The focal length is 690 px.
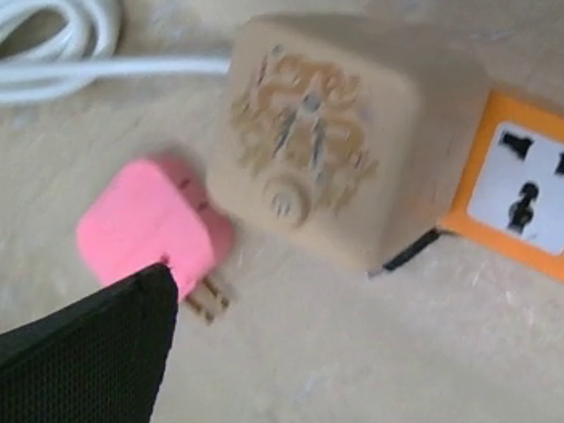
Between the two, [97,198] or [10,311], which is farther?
[10,311]

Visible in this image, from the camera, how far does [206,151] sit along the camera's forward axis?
1.014 feet

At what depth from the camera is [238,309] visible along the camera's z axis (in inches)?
12.46

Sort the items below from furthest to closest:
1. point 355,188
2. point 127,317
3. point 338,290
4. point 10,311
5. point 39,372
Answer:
1. point 10,311
2. point 338,290
3. point 355,188
4. point 127,317
5. point 39,372

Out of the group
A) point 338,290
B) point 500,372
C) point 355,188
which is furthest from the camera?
point 338,290

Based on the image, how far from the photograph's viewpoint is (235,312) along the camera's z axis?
0.317 m

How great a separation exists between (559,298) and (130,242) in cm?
18.3

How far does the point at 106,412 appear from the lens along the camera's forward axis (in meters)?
0.112

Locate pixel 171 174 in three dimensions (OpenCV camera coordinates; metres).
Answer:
(-0.044, -0.016, 0.306)

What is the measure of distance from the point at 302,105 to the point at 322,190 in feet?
0.072

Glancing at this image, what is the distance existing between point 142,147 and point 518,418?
19.8cm

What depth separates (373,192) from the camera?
0.170m

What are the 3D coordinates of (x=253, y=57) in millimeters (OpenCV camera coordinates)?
(-7, -39, 179)

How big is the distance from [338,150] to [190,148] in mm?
151

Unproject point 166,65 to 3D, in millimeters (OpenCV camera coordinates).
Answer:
(-44, -58, 283)

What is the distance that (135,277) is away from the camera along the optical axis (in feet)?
0.455

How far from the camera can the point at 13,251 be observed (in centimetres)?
38.4

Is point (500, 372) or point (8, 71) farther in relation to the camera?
point (8, 71)

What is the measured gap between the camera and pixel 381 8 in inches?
9.95

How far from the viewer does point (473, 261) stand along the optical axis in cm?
25.4

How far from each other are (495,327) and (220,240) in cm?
12.0

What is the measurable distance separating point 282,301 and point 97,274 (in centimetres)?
8.7
